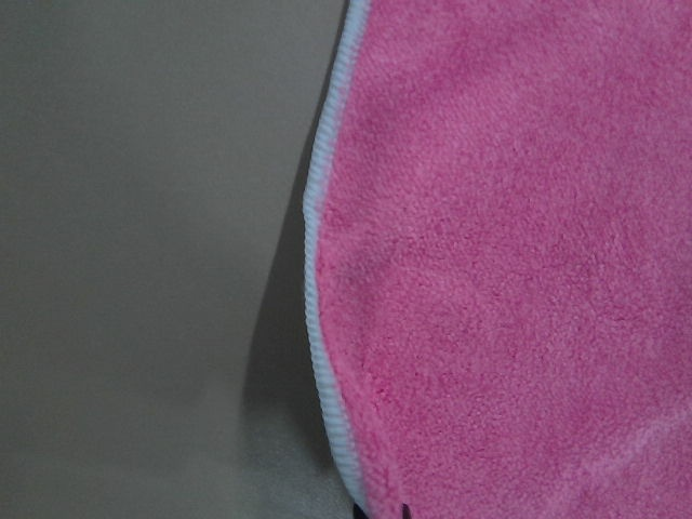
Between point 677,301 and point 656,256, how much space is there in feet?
0.069

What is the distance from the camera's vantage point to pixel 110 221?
151mm

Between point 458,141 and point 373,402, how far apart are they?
0.295 ft

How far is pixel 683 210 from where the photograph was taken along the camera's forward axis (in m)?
0.195

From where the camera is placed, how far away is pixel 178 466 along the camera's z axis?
6.35 inches

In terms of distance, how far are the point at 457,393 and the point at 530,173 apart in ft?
0.263

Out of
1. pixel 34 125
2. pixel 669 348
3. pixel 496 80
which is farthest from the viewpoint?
pixel 669 348

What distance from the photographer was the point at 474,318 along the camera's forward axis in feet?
0.560

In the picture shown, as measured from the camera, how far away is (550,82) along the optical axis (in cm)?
17.8

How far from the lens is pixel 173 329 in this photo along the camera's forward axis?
15.7 cm

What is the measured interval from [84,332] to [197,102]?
0.255ft

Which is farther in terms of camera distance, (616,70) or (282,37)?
(616,70)

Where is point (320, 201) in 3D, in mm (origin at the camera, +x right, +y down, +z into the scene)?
(-8, -19, 162)

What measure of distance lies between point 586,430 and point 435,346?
0.068 metres

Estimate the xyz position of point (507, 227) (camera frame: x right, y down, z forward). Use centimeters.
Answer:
(5.6, -1.2, 17.5)

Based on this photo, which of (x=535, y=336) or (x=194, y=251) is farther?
(x=535, y=336)

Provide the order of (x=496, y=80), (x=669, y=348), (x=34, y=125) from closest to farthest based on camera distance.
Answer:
(x=34, y=125) → (x=496, y=80) → (x=669, y=348)

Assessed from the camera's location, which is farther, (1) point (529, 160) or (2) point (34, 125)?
(1) point (529, 160)

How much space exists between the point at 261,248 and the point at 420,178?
5.6cm

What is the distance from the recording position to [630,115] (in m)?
0.187

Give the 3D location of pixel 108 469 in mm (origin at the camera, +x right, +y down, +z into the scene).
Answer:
(-74, 65, 156)

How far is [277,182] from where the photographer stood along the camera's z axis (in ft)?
0.527

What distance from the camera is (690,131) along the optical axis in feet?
0.634
